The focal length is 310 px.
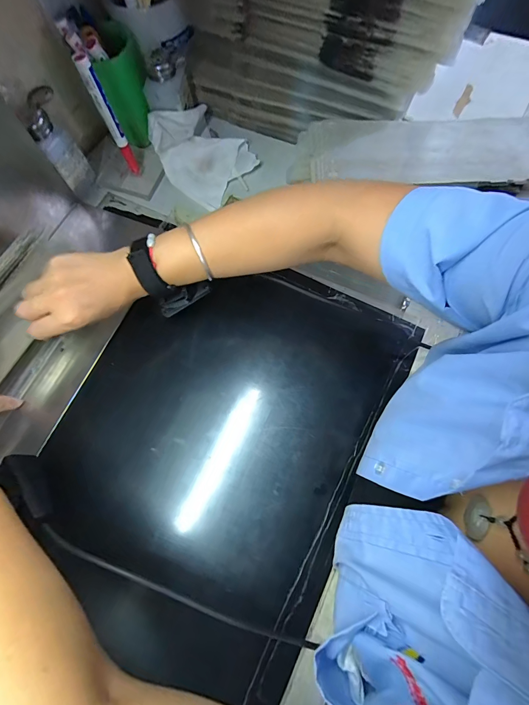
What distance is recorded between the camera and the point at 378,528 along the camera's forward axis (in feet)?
0.790

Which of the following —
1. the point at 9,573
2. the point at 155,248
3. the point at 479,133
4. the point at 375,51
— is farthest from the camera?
the point at 479,133

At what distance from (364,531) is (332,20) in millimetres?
530

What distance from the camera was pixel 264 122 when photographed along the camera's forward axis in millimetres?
486

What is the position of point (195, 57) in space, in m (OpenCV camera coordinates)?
(-0.103, -0.437, 0.454)

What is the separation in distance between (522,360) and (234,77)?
520mm

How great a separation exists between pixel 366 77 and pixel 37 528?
598 millimetres

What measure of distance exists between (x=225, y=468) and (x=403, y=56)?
50.4 cm

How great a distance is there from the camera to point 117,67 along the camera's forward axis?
40.7cm

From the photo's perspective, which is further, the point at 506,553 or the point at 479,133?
the point at 479,133

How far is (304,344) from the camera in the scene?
1.277 ft

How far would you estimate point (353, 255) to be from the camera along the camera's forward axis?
11.07 inches

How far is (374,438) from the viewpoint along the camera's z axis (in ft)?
0.985

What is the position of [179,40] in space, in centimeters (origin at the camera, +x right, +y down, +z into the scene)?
(-12.0, -43.9, 43.2)

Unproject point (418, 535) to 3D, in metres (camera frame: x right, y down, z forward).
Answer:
(0.106, 0.126, 0.212)

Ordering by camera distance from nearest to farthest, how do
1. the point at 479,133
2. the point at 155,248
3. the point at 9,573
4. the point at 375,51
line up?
1. the point at 9,573
2. the point at 155,248
3. the point at 375,51
4. the point at 479,133

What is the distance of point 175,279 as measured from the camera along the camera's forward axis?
0.322 meters

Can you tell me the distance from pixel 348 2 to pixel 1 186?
44.6 centimetres

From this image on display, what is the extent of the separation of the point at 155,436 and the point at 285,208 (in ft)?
0.923

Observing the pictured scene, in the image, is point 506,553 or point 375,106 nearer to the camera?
point 506,553

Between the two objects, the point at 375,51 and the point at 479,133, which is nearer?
the point at 375,51

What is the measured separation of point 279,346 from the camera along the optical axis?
387 mm

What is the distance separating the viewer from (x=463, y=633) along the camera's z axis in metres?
0.135
